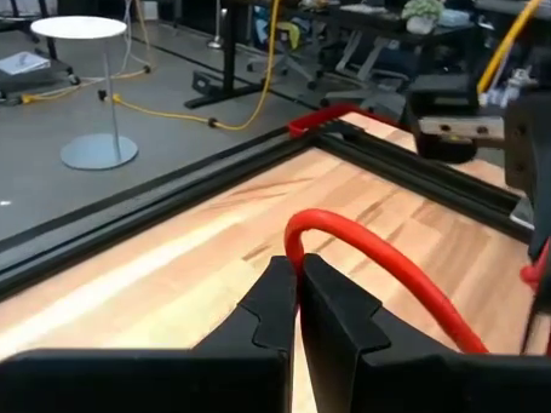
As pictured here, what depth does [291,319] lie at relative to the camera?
0.069m

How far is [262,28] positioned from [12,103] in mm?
2059

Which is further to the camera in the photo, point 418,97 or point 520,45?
point 520,45

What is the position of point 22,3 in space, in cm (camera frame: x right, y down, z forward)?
(-241.3, -194.0, 356.1)

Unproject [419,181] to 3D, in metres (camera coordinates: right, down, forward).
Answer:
(0.195, -0.035, 0.545)

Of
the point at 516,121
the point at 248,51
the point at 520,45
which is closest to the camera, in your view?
the point at 516,121

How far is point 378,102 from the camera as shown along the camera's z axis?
275.1cm

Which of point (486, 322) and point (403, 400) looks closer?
point (403, 400)

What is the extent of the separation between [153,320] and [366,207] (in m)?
0.294

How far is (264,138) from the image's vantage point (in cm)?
249.4

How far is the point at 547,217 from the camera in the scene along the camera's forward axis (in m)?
0.166

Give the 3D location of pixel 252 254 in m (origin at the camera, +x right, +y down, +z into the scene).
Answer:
(-0.024, 0.050, 0.404)

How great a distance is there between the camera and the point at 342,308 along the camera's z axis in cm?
7.3

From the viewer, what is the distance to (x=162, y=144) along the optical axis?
229.5 cm

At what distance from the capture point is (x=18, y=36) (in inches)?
140.09

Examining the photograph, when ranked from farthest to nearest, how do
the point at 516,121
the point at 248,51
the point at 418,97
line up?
the point at 248,51, the point at 418,97, the point at 516,121

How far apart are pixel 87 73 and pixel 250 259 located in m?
3.351

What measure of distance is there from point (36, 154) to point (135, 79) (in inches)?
53.20

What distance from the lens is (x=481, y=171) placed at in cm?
59.2

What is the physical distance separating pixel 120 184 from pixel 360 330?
79.31 inches

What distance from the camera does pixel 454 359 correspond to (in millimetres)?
36

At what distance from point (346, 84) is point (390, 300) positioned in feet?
10.163

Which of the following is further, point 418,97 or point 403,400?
point 418,97
